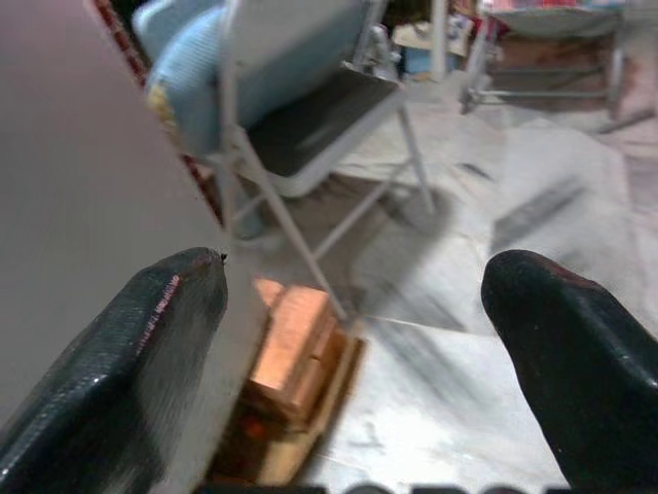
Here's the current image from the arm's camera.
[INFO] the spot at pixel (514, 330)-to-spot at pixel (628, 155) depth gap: 102.6 cm
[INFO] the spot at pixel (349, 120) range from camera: 81.2 cm
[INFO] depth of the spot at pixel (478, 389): 79.5 cm
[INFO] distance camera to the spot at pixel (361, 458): 75.5 cm
